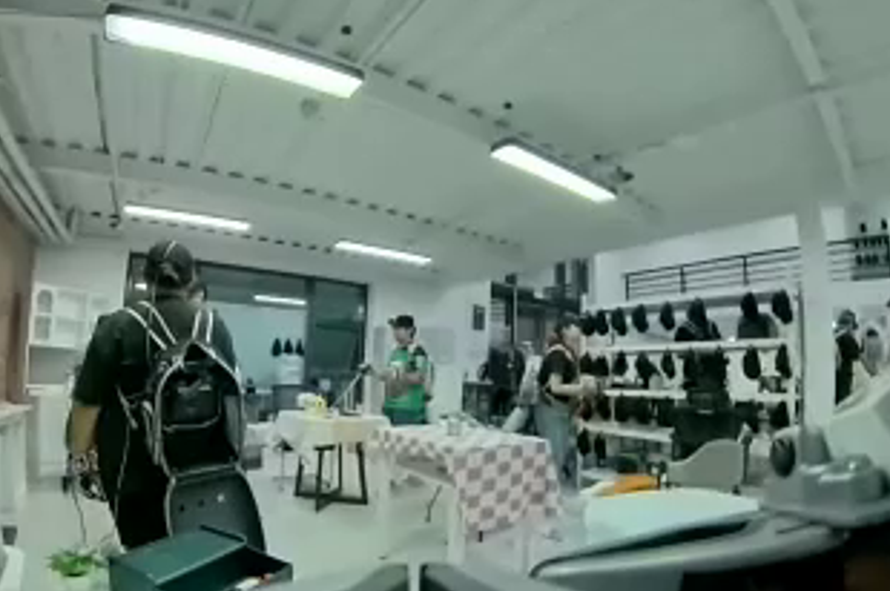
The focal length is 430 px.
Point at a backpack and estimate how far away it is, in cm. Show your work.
Location: (188, 414)
Edges: (144, 390), (239, 390)
Span in the image = 239 - 144 = 95 px
Real span: about 31.2 cm
Distance = focal length * real span / span in the image = 430 * 31.2 / 95 = 141.2 cm
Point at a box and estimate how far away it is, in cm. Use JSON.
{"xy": [173, 572], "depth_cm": 65.3}
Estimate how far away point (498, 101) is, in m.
2.513
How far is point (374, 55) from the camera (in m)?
2.090
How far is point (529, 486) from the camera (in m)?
2.013
